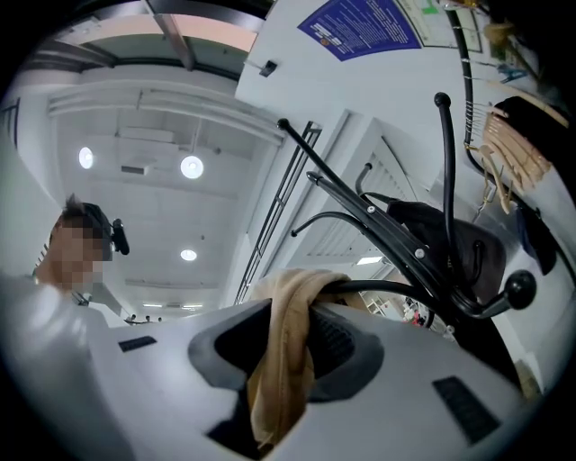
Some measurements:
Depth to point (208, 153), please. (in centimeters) 308.8
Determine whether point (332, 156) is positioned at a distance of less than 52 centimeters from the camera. no
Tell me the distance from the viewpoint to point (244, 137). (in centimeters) 318.9
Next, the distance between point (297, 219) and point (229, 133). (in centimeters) 331.2
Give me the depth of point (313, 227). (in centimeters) 144.8
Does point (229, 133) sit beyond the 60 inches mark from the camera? yes
